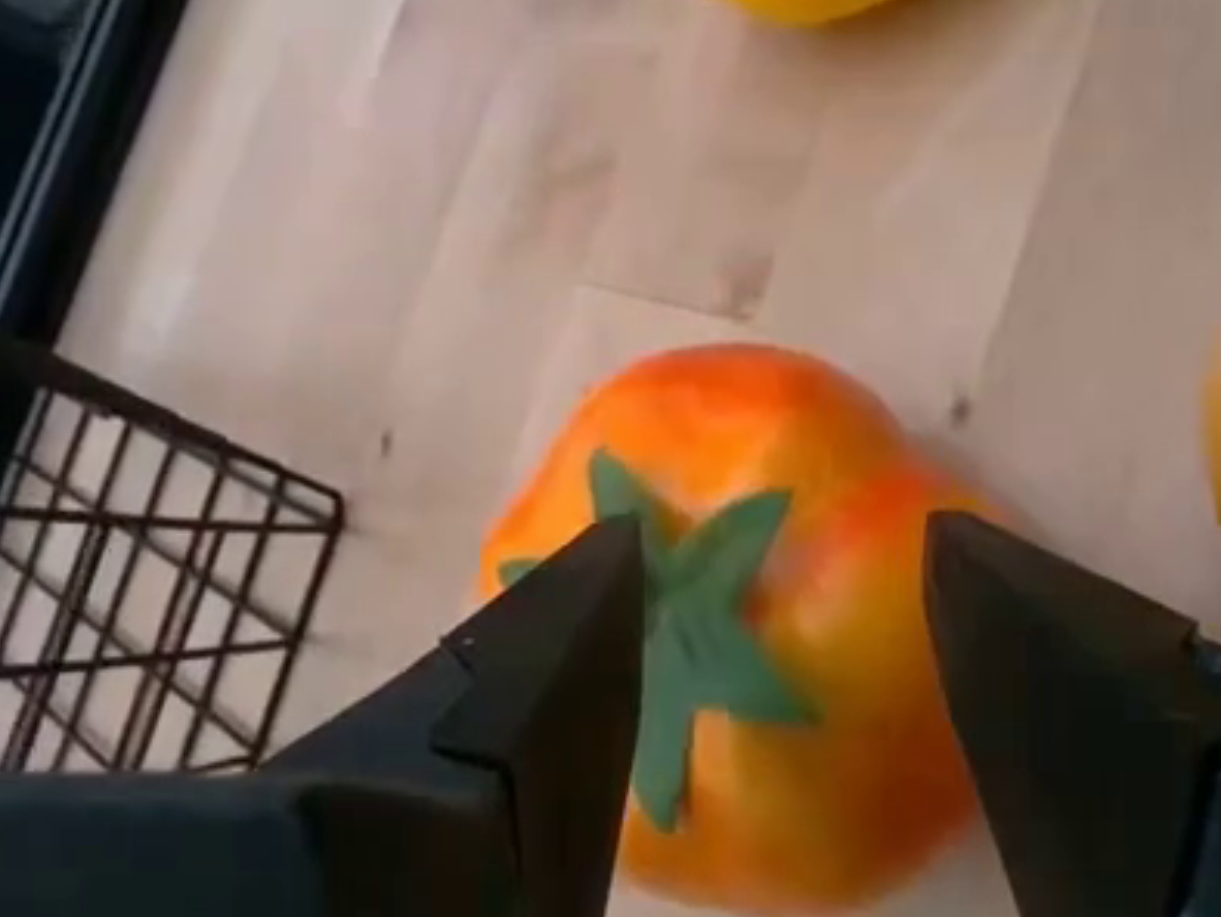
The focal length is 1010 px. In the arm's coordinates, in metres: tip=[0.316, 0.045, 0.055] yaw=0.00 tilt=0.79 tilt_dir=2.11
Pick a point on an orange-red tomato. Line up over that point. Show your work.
Orange-red tomato: at (726, 639)
Where the gripper would land: (812, 584)
Offset right in the picture ≈ -0.011 m
Offset up in the picture ≈ -0.006 m
Picture right, in the arm's axes = (cos(yaw), sin(yaw)) = (cos(0.00), sin(0.00)) = (1.000, 0.000)
Picture up, in the arm's axes = (-sin(yaw), cos(yaw)) = (0.000, 1.000)
Move = offset right × picture right + offset up × picture up = -0.011 × (1.000, 0.000) + (-0.006) × (0.000, 1.000) = (-0.011, -0.006) m
Target = tip + move = (0.316, 0.045) + (-0.011, -0.006) = (0.305, 0.039) m
Distance to move = √((-0.011)² + (-0.006)²) = 0.013 m
Already lined up (within 0.02 m)? 0.013 < 0.02, so yes
